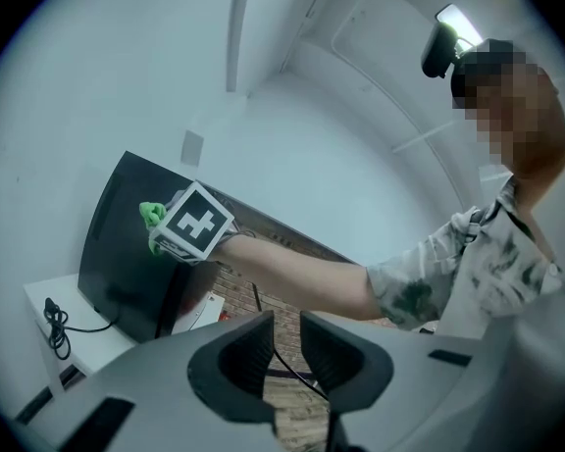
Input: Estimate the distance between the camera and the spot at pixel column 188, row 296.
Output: 326 millimetres
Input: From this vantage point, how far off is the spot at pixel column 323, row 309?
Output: 200 millimetres
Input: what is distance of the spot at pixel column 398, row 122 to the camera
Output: 1340 millimetres
